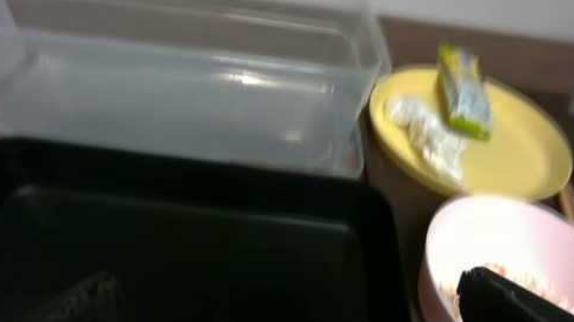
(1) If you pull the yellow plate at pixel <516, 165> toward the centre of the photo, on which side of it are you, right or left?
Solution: left
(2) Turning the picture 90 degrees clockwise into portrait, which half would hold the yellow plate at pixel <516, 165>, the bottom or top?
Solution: bottom
